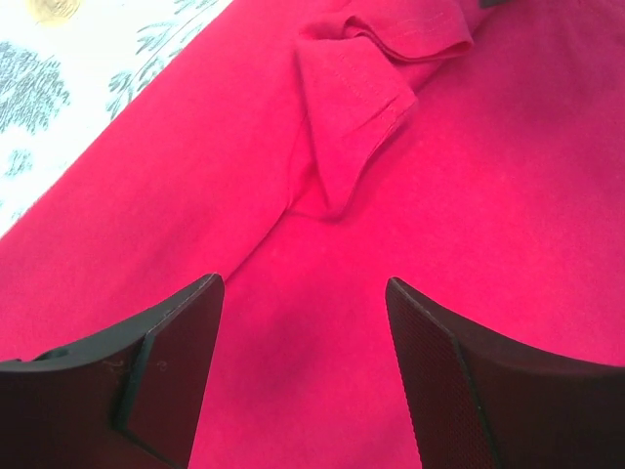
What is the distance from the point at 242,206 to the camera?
0.216 metres

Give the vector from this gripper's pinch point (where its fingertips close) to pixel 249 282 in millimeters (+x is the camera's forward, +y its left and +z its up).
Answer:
(68, 30, -7)

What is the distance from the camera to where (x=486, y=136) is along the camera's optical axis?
0.214m

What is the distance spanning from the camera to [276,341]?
215 millimetres

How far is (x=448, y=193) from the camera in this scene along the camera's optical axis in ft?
0.702

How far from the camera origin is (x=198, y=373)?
0.387 ft

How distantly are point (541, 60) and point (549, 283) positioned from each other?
0.411 ft

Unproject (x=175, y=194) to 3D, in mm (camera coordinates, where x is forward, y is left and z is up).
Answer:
(219, 74, 25)

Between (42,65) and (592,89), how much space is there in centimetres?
32.2

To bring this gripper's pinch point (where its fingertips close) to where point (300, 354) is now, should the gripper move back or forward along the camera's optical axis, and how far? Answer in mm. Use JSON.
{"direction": "forward", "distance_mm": 65}

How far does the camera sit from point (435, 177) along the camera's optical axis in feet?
0.704

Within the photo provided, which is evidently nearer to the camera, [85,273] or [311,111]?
[311,111]

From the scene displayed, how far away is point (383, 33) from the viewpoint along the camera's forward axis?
19.1 centimetres

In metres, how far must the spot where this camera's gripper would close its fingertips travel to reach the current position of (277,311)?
0.072

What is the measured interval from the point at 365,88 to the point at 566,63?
123mm

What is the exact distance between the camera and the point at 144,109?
22.1 centimetres

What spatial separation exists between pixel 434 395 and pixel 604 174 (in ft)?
0.636

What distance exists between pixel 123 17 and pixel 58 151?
0.091 m

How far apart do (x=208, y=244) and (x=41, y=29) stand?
0.171 meters

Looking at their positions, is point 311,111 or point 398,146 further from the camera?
point 398,146

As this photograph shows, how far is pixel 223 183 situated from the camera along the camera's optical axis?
0.217 meters

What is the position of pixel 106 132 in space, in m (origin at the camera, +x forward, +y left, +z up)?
(0.222, 0.116, 0.062)

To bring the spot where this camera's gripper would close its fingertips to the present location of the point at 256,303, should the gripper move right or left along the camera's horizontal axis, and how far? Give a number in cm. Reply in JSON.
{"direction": "left", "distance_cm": 2.6}

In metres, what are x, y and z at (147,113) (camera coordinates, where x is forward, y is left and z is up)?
(0.220, 0.091, 0.072)

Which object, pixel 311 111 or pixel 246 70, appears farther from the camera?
pixel 246 70
